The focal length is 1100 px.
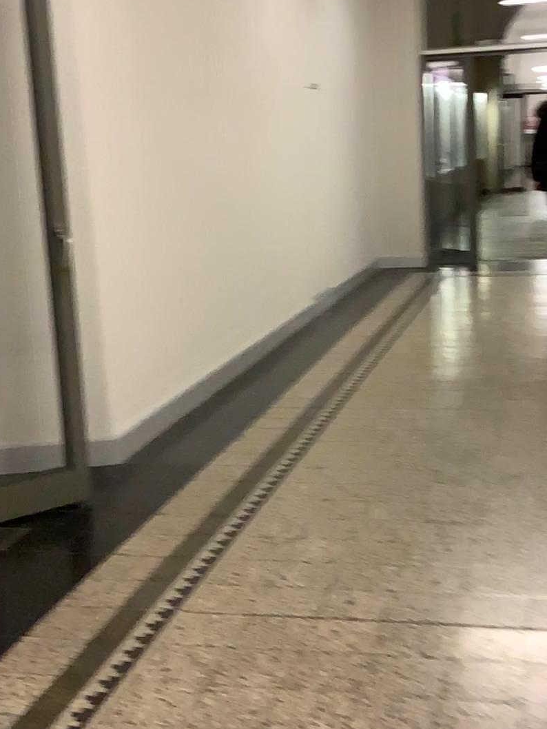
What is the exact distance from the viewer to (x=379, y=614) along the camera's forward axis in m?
3.16

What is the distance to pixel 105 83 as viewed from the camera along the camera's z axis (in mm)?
4473

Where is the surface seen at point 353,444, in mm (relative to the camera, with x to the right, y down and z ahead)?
(336, 335, 4612)

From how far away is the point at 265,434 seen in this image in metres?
4.80

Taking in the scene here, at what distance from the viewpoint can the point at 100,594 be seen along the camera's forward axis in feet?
11.1

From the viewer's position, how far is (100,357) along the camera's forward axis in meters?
4.43

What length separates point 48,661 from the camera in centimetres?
297

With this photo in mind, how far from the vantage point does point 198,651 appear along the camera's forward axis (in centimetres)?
303

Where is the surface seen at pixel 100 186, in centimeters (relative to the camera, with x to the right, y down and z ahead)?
(-70, -72, 447)

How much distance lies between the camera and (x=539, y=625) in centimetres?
306

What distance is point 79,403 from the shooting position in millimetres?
4310
